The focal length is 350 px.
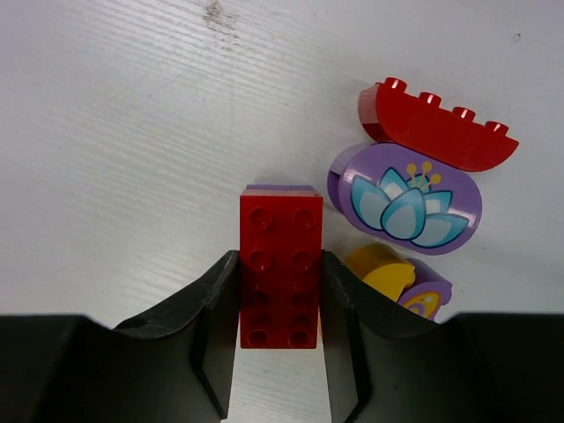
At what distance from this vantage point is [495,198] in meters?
0.17

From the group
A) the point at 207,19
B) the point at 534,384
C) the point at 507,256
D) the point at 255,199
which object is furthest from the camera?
the point at 507,256

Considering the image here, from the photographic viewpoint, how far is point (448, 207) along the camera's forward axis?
144mm

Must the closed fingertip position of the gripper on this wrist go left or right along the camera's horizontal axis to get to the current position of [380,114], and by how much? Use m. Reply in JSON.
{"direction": "right", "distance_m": 0.040}

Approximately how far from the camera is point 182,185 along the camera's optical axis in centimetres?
17.0

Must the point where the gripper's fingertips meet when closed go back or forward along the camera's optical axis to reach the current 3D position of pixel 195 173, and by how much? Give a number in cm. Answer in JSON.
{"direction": "forward", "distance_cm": 2.0}

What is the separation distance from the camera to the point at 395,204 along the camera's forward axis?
143mm

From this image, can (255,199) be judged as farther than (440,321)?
No

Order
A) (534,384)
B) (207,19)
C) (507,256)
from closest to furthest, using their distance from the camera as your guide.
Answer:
(534,384)
(207,19)
(507,256)

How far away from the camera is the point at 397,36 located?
16.0 cm

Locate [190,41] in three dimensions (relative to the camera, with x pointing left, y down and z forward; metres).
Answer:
(0.040, -0.077, 0.158)

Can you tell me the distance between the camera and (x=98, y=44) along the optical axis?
0.515 ft

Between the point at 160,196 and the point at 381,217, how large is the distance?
0.342ft

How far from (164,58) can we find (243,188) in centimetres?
7.0

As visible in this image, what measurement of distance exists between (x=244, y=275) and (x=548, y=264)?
0.16m

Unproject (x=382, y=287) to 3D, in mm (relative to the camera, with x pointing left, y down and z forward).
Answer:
(-45, 34, 150)

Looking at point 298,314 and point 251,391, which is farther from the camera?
point 251,391

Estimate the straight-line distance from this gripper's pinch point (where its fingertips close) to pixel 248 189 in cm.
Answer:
3.3

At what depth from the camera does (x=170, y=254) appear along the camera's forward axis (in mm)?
176

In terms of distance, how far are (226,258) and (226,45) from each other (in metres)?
0.10

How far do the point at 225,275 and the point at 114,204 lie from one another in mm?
90

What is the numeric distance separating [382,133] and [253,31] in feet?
0.25

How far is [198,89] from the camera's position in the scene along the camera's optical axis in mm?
162

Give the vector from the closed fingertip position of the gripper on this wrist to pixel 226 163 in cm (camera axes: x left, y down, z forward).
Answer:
(2.5, -4.3, 1.9)

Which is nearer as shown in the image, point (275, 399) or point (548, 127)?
point (548, 127)

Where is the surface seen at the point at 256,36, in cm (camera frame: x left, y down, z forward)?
(1.1, -8.0, 15.8)

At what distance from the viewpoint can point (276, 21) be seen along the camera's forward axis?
0.16 metres
